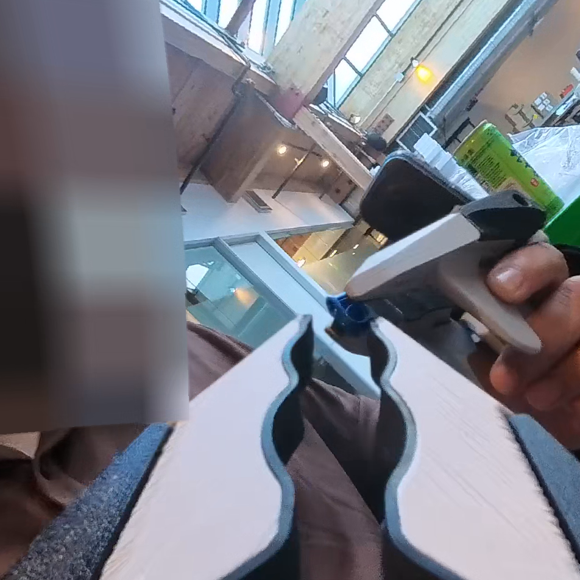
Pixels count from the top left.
The surface at (x=443, y=205) is how far from the camera?

0.277 m

Find the difference in distance from the camera, the surface at (x=193, y=0) versus the surface at (x=574, y=149).

4.312 m

Range to the surface at (x=306, y=424)?

0.379 m

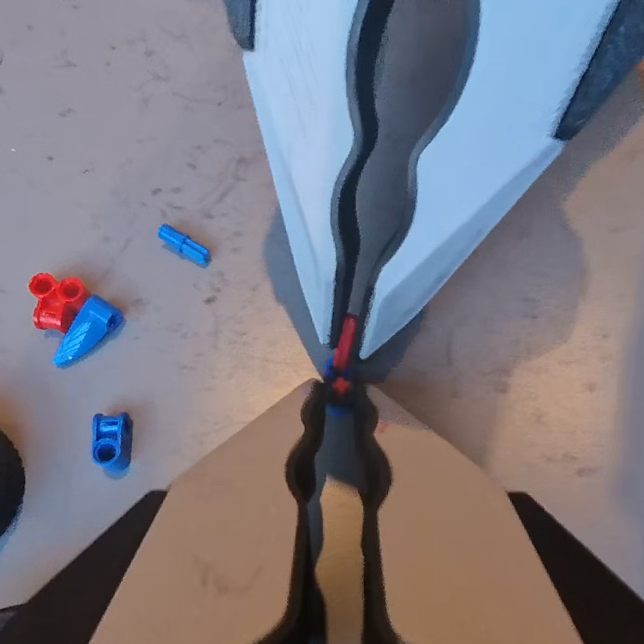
The surface at (x=99, y=171) is how far from the camera?

0.187 m

Find the difference in distance from the camera, the surface at (x=441, y=135) versus the surface at (x=527, y=587).

0.041 m

Range to the surface at (x=135, y=148)?

0.191 m

